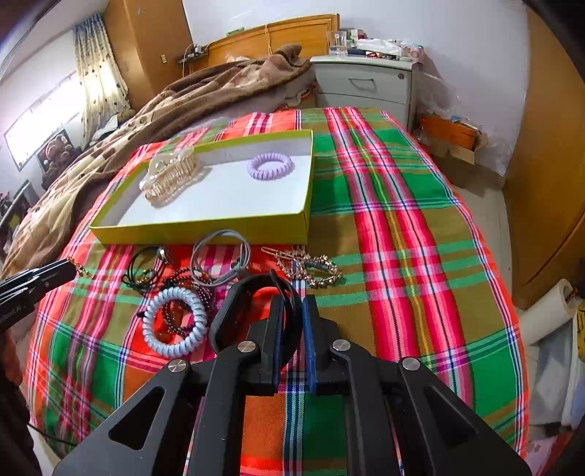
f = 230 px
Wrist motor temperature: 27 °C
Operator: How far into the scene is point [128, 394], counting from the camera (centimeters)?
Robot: Around 10.9cm.
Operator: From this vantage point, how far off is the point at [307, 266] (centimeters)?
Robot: Around 16.7cm.
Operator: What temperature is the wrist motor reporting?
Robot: 27 °C
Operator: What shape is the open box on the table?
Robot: Rectangular
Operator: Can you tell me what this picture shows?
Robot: A robot gripper reaches over hair accessories and an open box on a table covered with a colourful plaid cloth in a cluttered room.
